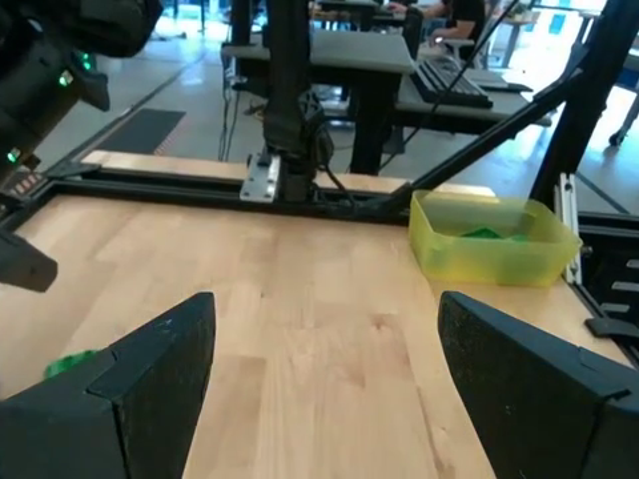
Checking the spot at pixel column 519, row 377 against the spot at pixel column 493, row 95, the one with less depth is the spot at pixel column 519, row 377.
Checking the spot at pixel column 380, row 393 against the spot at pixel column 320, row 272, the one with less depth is the spot at pixel column 380, row 393.
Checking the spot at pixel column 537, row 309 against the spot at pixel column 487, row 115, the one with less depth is the spot at pixel column 537, row 309.
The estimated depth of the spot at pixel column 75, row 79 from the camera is 0.263 m.
